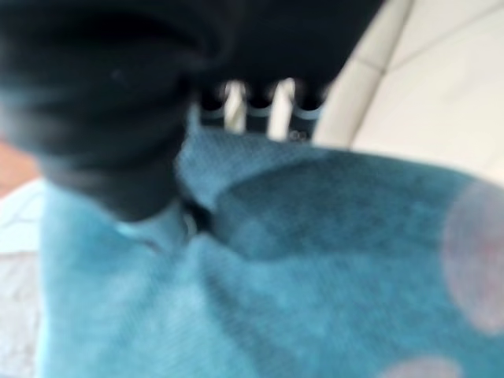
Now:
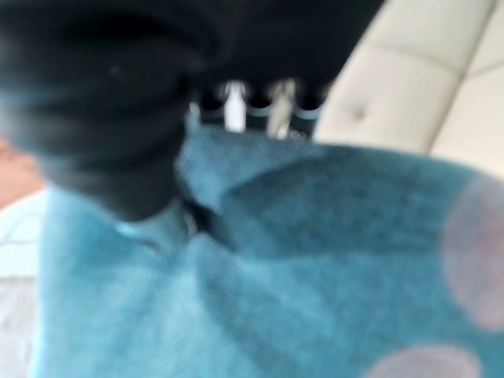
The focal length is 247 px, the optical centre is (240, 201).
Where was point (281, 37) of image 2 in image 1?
on the gripper
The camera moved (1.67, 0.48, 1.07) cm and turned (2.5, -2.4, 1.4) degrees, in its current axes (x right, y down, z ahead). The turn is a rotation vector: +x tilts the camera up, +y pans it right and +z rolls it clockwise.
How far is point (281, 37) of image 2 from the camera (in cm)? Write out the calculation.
Match in image 1: it moves with the camera, so can't triangulate
Depth: about 6.2 cm
